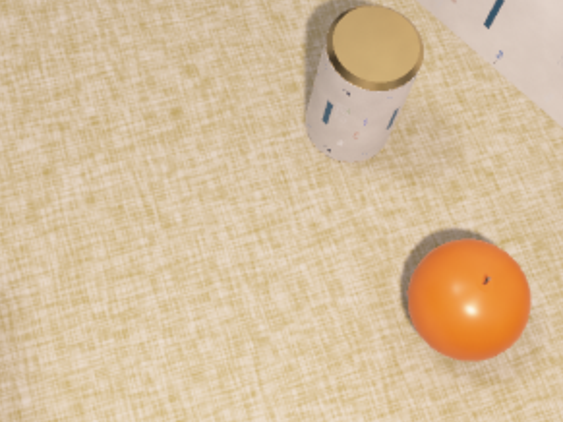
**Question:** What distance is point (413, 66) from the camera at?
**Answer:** Around 24.5 inches.

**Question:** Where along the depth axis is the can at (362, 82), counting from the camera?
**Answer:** Roughly 24.2 inches.

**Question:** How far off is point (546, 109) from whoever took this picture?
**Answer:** 29.7 inches or so.

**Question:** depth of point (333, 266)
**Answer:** 27.4 inches from the camera.

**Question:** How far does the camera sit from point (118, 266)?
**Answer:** Somewhere near 26.8 inches.

